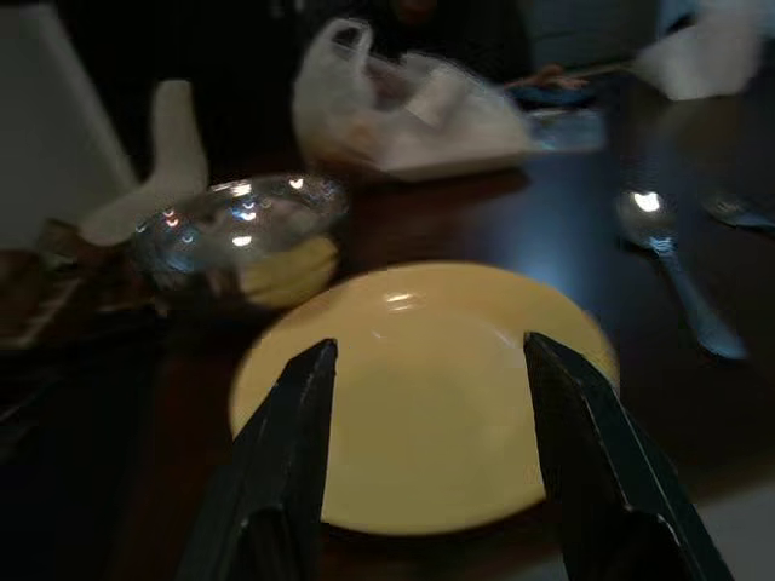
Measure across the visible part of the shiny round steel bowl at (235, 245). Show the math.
True span: about 15.3 cm
Edge pixels: (135, 254), (341, 237)
Span in pixels = sqrt((341 - 135)^2 + (254 - 237)^2) = 207 px
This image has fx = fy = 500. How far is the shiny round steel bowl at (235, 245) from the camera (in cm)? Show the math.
Depth = focal length * true span / span in pixels = 500 * 15.3 / 207 = 37.0 cm
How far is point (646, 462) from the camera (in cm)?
7.2
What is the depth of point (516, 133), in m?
0.543
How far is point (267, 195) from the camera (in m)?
0.437
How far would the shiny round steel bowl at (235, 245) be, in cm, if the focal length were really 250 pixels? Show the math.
Depth = focal length * true span / span in pixels = 250 * 15.3 / 207 = 18.5 cm
